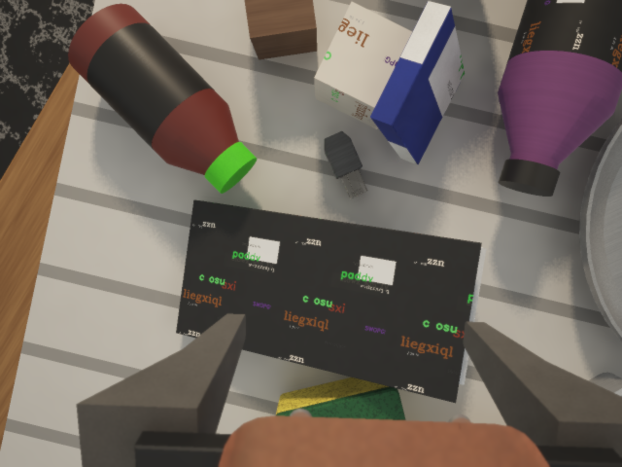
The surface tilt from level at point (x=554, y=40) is 38 degrees.
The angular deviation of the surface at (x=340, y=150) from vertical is 90 degrees.
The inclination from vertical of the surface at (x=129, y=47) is 71 degrees.
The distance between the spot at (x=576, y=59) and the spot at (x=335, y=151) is 0.135m.
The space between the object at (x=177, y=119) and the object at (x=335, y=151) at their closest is 0.042m.
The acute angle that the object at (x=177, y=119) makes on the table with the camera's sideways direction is 46 degrees.
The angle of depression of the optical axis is 87 degrees.
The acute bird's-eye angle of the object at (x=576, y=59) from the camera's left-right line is 73 degrees.
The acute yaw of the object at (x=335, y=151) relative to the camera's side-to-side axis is 66 degrees.
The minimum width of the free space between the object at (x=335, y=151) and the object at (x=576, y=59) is 0.076m.
